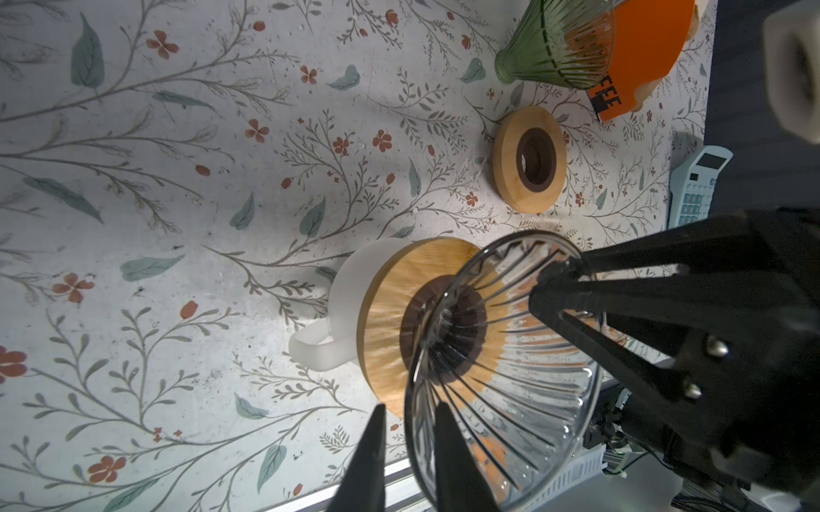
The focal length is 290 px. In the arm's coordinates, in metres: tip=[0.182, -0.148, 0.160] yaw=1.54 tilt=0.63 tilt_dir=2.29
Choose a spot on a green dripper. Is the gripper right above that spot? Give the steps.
Green dripper: pixel (539, 56)
Going straight down, the gripper lands at: (352, 358)
Error right in the image ~ 0.160 m
Error up in the image ~ 0.192 m
Image right, in the arm's axes = (cos(yaw), sin(yaw)) = (cos(1.54), sin(1.54)) = (0.031, 1.000)
Image up, in the arm's axes = (-sin(yaw), cos(yaw)) = (-1.000, 0.031)
Move = error right * image right + error up * image up = 0.160 * (0.031, 1.000) + 0.192 * (-1.000, 0.031) = (-0.187, 0.166) m
New position = tip + move = (0.182, -0.148) + (-0.187, 0.166) = (-0.005, 0.018) m
Length of the move = sqrt((-0.187)**2 + 0.166**2) = 0.250 m
Lined up (within 0.02 m)? 0.250 >= 0.02, so no
